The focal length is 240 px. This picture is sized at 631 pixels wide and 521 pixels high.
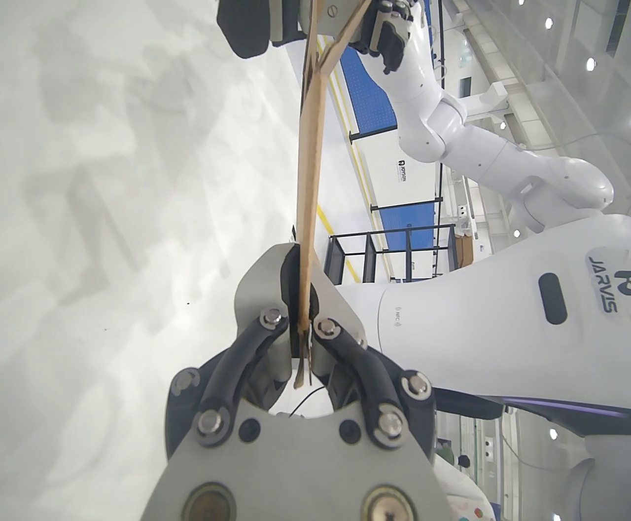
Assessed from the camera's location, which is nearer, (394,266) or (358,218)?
(358,218)

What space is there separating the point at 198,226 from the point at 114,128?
12.1cm

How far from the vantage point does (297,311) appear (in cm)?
11.2

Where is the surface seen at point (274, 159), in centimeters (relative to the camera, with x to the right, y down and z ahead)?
(-5.2, -20.3, 45.0)

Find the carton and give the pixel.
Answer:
(311, 172)

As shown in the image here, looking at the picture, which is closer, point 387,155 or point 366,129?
point 366,129

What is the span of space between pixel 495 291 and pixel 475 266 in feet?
0.245

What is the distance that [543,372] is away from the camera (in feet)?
0.882

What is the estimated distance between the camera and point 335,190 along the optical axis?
254.8 cm

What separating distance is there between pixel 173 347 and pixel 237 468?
0.763 feet

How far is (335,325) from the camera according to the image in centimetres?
8.9

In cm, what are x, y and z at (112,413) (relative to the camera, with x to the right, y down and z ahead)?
(-15.8, 12.4, 18.5)

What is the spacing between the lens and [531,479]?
3.531 metres

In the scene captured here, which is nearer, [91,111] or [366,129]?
[91,111]

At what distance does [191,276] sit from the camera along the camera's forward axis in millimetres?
269

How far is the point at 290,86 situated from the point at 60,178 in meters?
0.514

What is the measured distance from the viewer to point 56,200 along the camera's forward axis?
0.159 metres

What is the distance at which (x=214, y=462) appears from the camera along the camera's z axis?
1.99 inches
